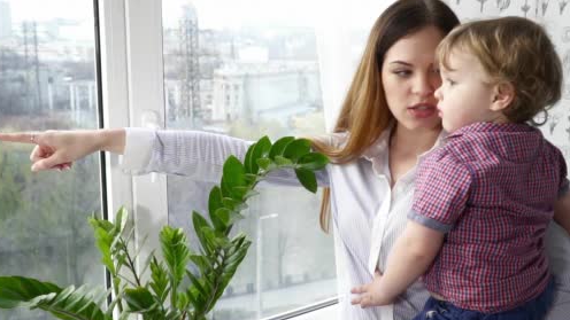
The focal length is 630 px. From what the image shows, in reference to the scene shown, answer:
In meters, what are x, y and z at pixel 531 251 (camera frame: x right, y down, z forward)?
(0.47, 0.17, 1.19)

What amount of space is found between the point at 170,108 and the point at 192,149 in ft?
0.88

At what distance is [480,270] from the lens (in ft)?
3.73

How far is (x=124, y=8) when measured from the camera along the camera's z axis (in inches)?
54.5

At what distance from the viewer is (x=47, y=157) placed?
1.20 metres

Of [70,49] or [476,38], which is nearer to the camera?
[476,38]

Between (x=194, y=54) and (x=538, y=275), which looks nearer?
(x=538, y=275)

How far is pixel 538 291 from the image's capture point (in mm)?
1226

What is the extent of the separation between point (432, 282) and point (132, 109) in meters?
0.75

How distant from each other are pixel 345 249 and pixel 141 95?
0.58 m

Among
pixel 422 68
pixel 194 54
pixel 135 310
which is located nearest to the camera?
pixel 135 310

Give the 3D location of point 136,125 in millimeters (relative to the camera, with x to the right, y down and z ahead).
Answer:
(-339, -79, 1443)

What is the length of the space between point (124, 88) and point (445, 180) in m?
0.74

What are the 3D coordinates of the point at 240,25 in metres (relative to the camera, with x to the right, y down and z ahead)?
(-0.12, -0.35, 1.66)

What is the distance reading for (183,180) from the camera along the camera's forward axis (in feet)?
5.19

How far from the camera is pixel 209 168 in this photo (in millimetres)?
1343

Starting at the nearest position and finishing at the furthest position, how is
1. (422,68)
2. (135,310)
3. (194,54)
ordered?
1. (135,310)
2. (422,68)
3. (194,54)

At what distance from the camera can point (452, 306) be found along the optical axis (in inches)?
47.9

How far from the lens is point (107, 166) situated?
1.44 meters

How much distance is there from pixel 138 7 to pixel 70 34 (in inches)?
6.2

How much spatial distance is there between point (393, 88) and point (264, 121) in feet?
1.79

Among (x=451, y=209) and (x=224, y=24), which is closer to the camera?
(x=451, y=209)

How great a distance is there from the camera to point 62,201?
1419mm
